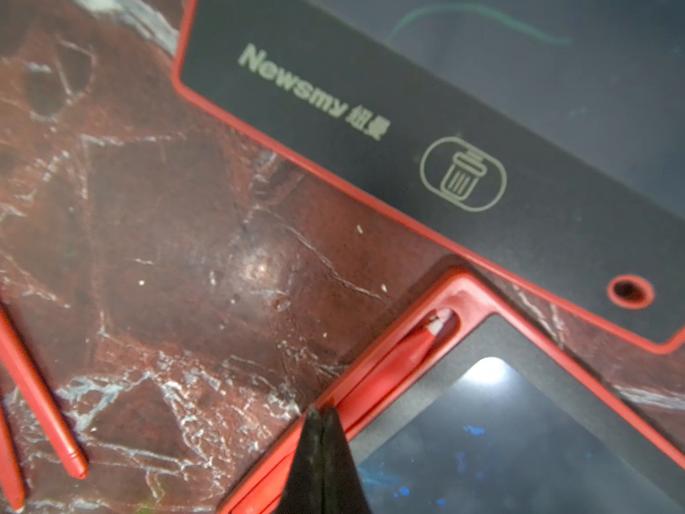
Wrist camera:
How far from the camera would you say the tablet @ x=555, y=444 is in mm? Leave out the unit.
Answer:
96
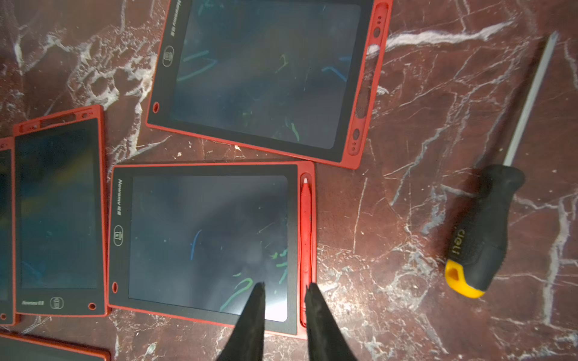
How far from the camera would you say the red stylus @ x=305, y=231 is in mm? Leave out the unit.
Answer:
179
